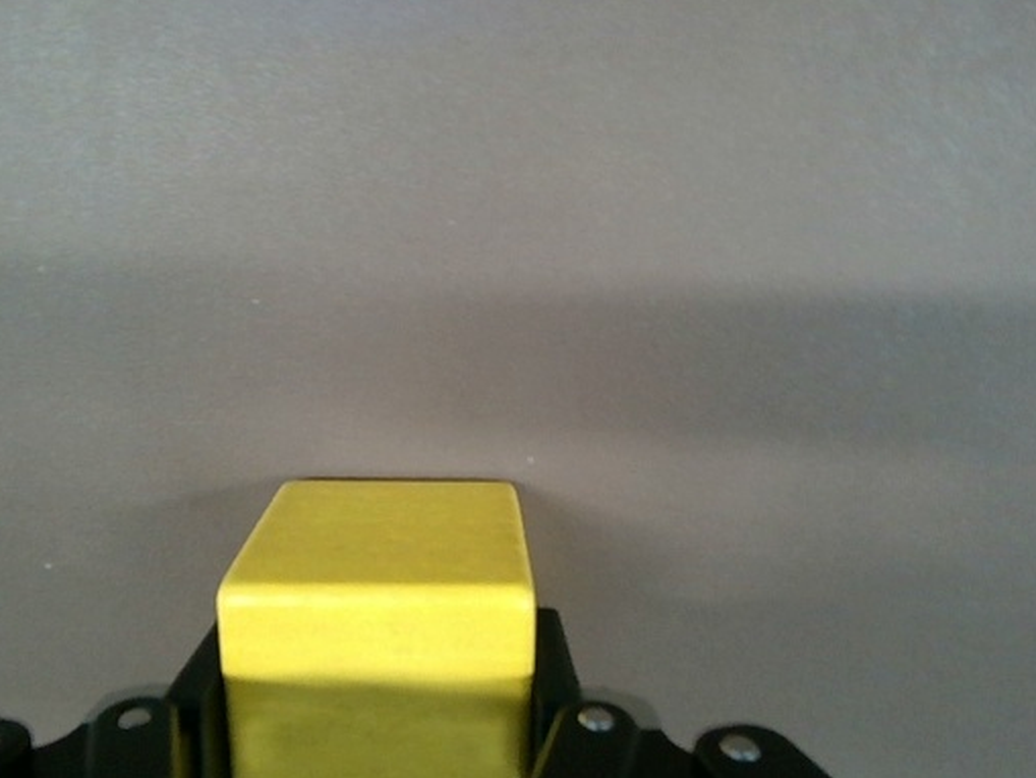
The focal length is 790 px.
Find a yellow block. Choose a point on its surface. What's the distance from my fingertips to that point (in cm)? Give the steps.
Where the fingertips would meet: at (394, 652), depth ~ 16.4 cm
Yellow block: at (375, 601), depth ~ 12.4 cm
Forward = object depth - fingertip depth = 12.4 - 16.4 = -4.0 cm
Right of the fingertips ~ 0.0 cm
Down from the fingertips ~ -2.3 cm
Total distance = sqrt(forward**2 + right**2 + down**2) = sqrt((-4.0)**2 + 0.0**2 + (-2.3)**2) = 4.6 cm
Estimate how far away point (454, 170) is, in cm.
15.9
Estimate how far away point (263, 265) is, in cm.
16.5
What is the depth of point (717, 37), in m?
0.15
